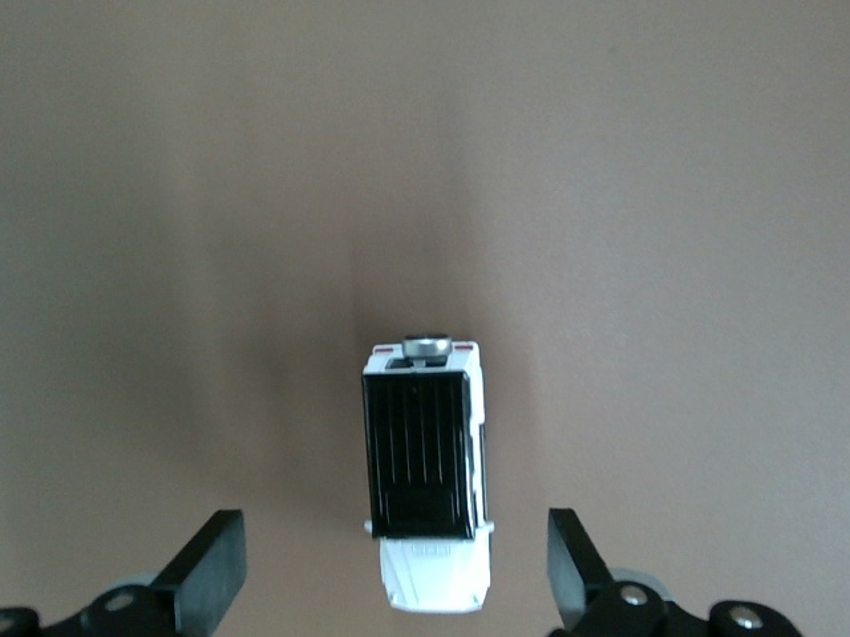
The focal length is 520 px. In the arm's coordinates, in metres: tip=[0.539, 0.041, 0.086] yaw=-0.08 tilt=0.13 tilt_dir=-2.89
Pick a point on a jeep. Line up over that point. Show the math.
Jeep: pixel (423, 450)
Going straight down, the gripper lands at: (415, 468)
Offset right in the picture ≈ 0.003 m
Offset up in the picture ≈ 0.007 m
Picture right, in the arm's axes = (cos(yaw), sin(yaw)) = (cos(-0.08), sin(-0.08)) = (0.997, -0.080)
Picture up, in the arm's axes = (-sin(yaw), cos(yaw)) = (0.080, 0.997)
Move = offset right × picture right + offset up × picture up = 0.003 × (0.997, -0.080) + 0.007 × (0.080, 0.997) = (0.004, 0.007) m
Target = tip + move = (0.539, 0.041) + (0.004, 0.007) = (0.543, 0.048) m
Distance to move = √(0.004² + 0.007²) = 0.008 m
Lined up to begin with (within 0.02 m)? 0.008 < 0.02, so yes
